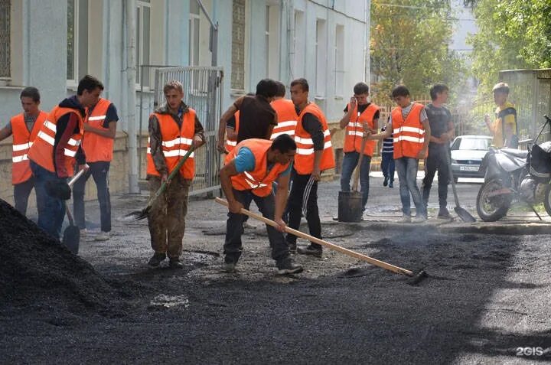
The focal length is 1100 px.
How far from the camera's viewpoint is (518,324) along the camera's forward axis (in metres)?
7.24

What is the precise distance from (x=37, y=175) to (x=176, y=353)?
13.4ft

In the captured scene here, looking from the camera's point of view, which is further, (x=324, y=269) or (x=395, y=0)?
(x=395, y=0)

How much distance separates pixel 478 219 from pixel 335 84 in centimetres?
1825

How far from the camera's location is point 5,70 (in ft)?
48.0

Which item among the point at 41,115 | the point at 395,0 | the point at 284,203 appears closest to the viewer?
the point at 284,203

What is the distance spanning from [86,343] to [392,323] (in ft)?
6.74

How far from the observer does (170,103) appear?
976cm

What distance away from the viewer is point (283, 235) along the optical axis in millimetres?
9625

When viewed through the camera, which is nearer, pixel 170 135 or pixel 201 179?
pixel 170 135

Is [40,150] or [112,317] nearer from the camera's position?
[112,317]

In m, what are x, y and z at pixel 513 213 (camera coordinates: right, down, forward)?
(3.32, 0.43, 15.27)

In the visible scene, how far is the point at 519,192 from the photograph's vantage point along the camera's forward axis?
13828 mm

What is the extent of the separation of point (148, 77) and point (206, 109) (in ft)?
8.00

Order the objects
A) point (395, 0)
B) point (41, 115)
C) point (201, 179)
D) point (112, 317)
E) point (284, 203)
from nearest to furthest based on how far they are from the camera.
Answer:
point (112, 317), point (284, 203), point (41, 115), point (201, 179), point (395, 0)

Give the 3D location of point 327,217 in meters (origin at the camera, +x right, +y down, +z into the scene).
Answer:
(0.72, 0.49, 15.24)

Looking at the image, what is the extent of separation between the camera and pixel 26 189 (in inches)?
429

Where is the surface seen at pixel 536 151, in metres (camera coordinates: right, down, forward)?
(3.24, -0.39, 13.63)

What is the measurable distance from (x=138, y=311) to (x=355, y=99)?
670 centimetres

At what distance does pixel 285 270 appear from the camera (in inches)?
375

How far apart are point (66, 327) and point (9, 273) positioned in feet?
3.50

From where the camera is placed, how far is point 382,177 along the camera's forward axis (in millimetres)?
30344

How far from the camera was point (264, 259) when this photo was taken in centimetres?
1059
